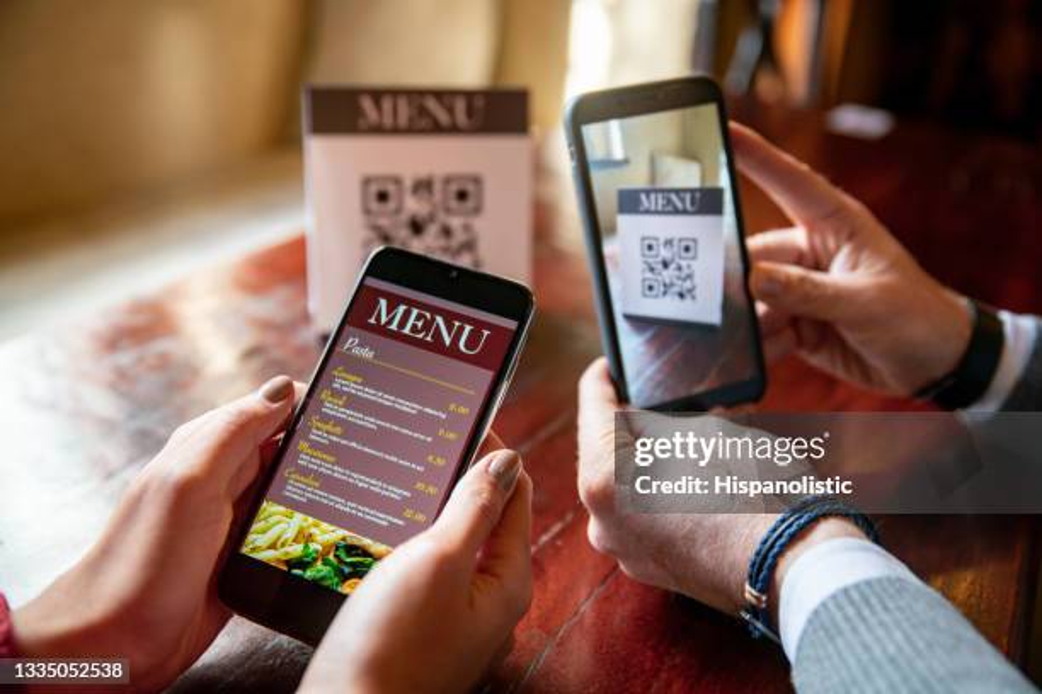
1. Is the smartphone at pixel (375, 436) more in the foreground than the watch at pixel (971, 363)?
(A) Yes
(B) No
(A) Yes
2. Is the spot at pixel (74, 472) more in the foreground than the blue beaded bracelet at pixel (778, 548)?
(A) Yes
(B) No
(B) No
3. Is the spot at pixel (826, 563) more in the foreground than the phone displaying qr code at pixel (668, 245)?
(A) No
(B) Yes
(B) Yes
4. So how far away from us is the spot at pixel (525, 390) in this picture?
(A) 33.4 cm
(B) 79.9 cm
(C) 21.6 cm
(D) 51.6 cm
(B) 79.9 cm
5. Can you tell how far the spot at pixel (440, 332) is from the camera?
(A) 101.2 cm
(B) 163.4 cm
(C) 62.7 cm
(C) 62.7 cm
